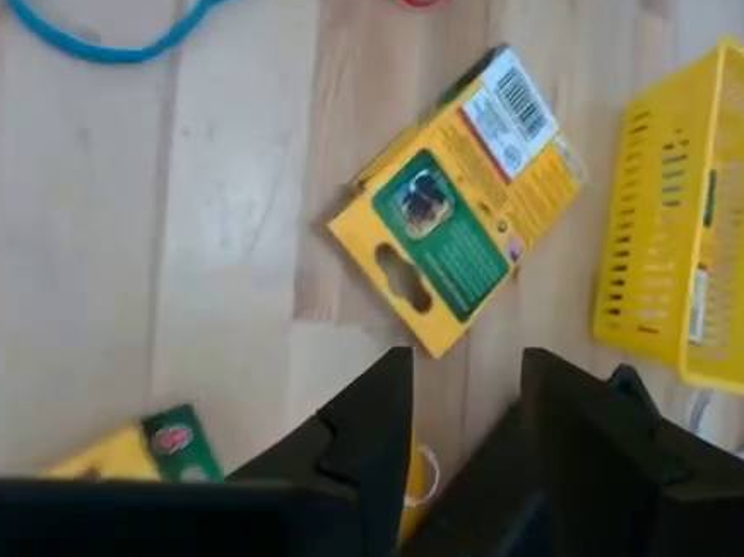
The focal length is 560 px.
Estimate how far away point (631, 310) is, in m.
0.251
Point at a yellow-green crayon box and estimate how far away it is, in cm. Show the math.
Location: (467, 188)
Edges: (403, 134), (525, 256)
Size in pixels = √((525 − 403)² + (256 − 134)²) = 173 px
Actual size ≈ 7.2 cm
Distance from the camera = focal length × actual size / size in pixels = 560 × 7.2 / 173 = 23.3 cm
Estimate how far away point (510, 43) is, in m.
0.247
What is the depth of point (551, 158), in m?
0.245
